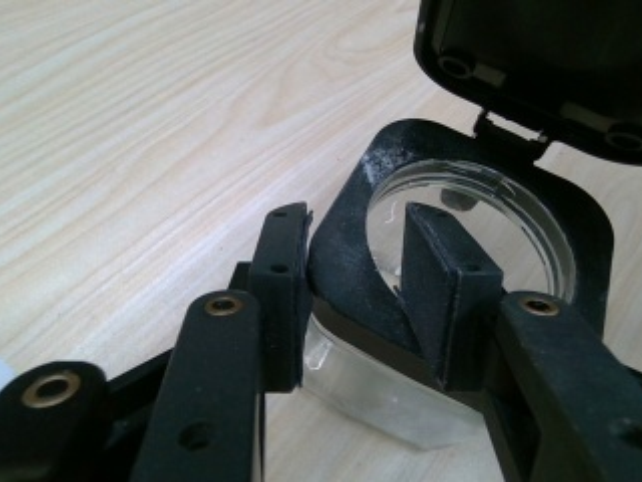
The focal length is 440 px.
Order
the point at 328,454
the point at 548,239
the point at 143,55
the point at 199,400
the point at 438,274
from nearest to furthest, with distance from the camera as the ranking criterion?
the point at 199,400, the point at 438,274, the point at 548,239, the point at 328,454, the point at 143,55

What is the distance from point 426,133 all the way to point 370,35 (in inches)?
8.08

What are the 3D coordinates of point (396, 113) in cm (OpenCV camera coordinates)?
(4.5, -7.7, 26.1)

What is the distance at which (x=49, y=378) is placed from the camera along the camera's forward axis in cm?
6.1

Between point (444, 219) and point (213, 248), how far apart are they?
125 mm

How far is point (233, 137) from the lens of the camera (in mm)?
234

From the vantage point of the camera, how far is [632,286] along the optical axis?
21.6 cm

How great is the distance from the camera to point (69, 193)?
0.669 ft

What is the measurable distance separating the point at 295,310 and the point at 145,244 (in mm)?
137

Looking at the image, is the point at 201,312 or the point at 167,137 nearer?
the point at 201,312

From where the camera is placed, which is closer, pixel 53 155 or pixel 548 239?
pixel 548 239

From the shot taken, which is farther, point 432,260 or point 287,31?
point 287,31

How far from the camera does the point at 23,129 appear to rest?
0.722 feet

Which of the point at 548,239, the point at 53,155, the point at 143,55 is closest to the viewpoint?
the point at 548,239

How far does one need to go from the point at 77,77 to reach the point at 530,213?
245 mm

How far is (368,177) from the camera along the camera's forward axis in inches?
4.35

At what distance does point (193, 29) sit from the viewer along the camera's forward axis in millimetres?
280

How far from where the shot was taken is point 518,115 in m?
0.128

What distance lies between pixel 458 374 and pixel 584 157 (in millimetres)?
236

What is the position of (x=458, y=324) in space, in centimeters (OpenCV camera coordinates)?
(2.5, 1.5, 7.9)

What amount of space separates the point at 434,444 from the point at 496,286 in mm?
110

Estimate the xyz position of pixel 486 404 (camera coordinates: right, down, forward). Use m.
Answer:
(0.030, 0.029, 0.077)

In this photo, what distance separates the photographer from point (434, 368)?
3.32 inches
